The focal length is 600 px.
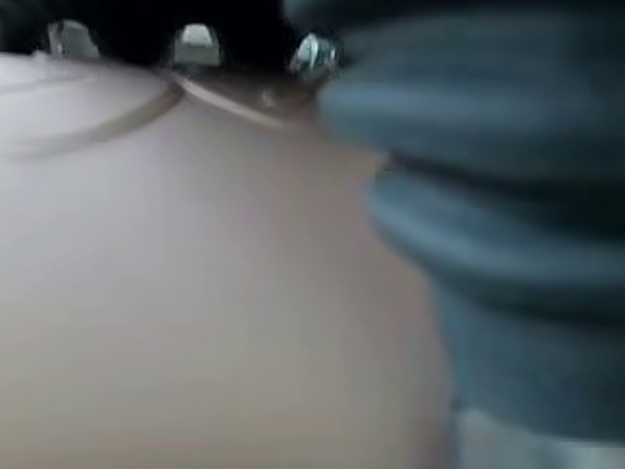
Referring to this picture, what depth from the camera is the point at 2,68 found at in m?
0.078

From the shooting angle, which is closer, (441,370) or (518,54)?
(518,54)

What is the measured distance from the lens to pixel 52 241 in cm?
7.0

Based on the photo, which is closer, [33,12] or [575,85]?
[575,85]

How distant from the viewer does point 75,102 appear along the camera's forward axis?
0.249 ft

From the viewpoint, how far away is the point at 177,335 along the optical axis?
0.073m

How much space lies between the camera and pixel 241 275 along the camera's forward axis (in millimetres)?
74

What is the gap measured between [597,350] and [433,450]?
0.027 meters

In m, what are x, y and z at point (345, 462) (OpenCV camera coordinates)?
(0.004, 0.030, 0.077)

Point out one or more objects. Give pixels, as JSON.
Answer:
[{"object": "cup", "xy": [68, 345]}]

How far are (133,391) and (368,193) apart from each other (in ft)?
0.124

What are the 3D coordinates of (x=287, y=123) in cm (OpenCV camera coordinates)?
(-0.4, -1.5, 8.6)

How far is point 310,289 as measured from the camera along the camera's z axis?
7.5cm

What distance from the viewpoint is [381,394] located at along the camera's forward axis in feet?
0.259

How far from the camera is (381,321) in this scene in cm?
7.8

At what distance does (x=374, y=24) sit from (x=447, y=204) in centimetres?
2.0
